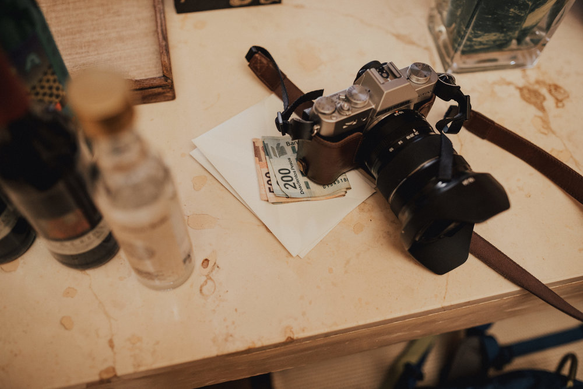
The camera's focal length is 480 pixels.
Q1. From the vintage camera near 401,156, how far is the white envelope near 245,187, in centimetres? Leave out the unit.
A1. 15.6

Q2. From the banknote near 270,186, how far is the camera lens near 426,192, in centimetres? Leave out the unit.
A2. 15.4

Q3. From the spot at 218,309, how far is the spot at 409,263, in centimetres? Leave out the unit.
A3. 18.2

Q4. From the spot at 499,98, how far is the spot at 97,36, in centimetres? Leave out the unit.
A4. 48.9

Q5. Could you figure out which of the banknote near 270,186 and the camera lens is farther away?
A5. banknote

